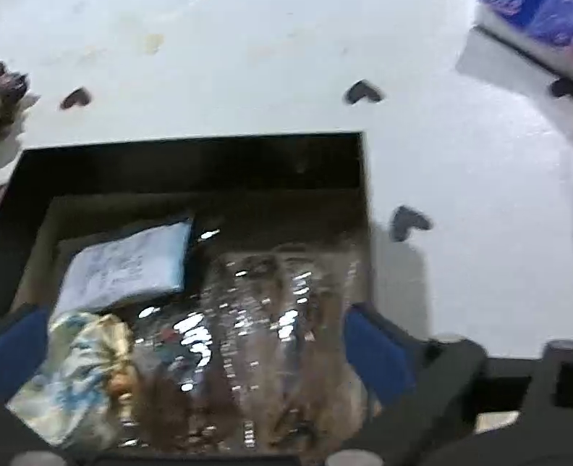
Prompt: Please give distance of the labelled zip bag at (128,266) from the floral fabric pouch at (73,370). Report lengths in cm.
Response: approx 7.3 centimeters

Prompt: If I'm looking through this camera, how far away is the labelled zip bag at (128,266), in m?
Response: Around 0.287 meters.

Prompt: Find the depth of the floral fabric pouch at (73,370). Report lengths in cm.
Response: It's roughly 23.3 centimeters from the lens.

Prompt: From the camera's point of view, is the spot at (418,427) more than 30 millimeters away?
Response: yep

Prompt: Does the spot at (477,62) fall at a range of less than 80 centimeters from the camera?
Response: yep

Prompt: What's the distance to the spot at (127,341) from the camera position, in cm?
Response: About 24.9 centimeters from the camera.

